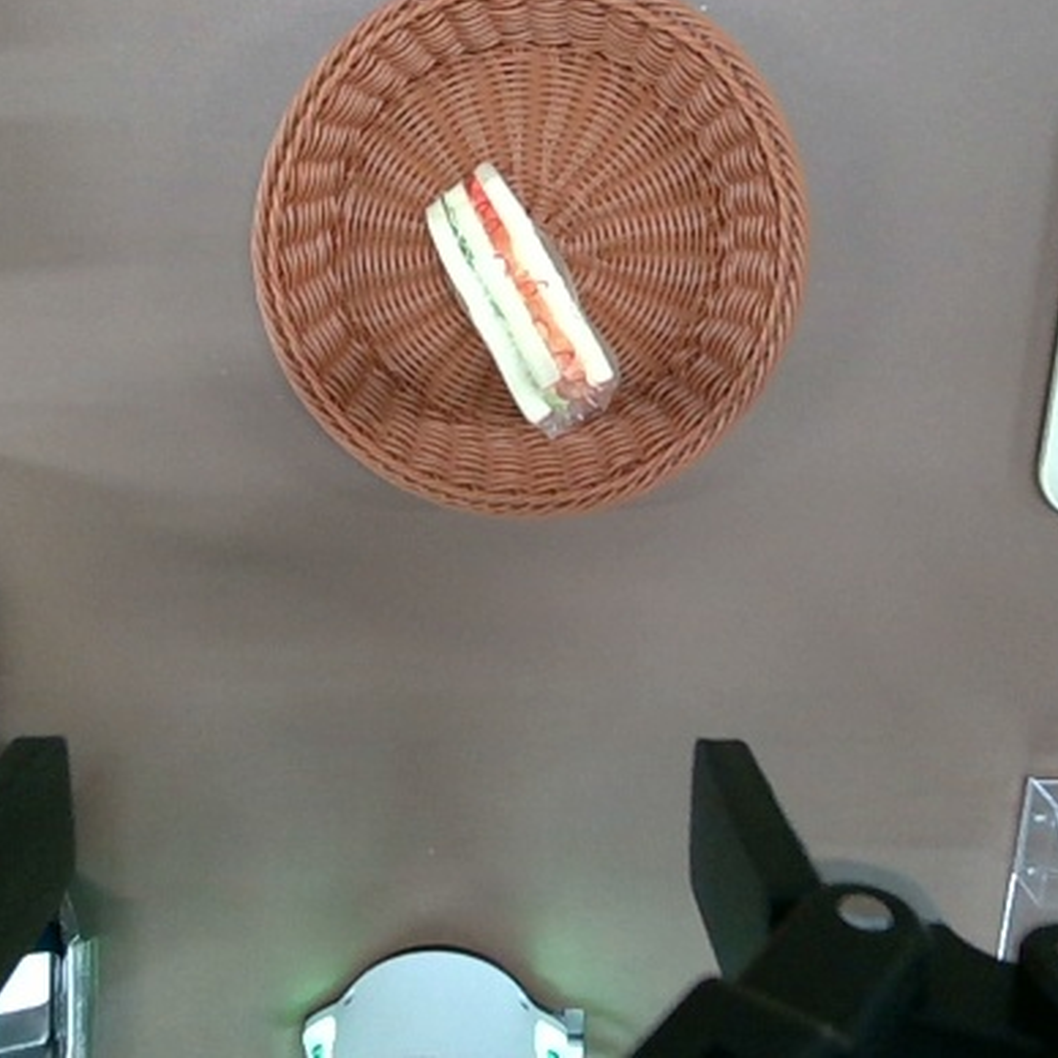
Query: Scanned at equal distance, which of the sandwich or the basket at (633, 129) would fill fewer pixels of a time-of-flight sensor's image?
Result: the sandwich
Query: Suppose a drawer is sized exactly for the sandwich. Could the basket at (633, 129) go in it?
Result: no
